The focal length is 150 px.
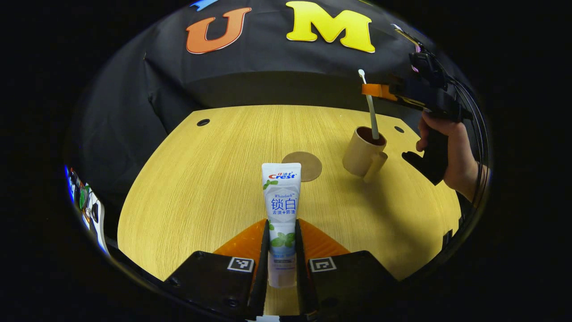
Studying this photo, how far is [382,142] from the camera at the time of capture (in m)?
0.257

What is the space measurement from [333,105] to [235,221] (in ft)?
1.990

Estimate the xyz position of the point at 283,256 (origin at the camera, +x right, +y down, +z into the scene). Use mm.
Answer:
(-2, 93, 104)

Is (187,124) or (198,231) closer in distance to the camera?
(198,231)

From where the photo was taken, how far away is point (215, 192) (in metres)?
0.261

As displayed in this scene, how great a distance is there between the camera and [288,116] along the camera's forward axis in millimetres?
495

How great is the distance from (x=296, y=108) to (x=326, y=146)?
26.9 cm

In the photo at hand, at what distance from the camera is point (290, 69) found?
419 mm

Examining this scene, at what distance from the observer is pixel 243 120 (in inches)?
18.29

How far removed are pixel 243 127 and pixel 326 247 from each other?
43.7cm

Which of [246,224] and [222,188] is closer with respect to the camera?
[246,224]

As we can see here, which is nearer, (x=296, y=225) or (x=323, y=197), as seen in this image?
(x=296, y=225)

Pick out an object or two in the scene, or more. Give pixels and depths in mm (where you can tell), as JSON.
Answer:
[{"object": "white toothbrush", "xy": [371, 107]}, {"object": "wooden desktop", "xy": [210, 179], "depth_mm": 285}, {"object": "round brown coaster", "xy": [305, 164], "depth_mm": 325}, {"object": "white toothpaste tube", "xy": [282, 201], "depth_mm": 121}, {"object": "beige cup", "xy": [363, 151], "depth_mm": 259}]

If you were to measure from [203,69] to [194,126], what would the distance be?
27.7cm

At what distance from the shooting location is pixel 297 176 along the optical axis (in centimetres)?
12.8

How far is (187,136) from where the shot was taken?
1.295 feet

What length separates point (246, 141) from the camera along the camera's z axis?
0.380 m

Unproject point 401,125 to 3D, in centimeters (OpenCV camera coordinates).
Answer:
(61.7, -23.9, 54.4)
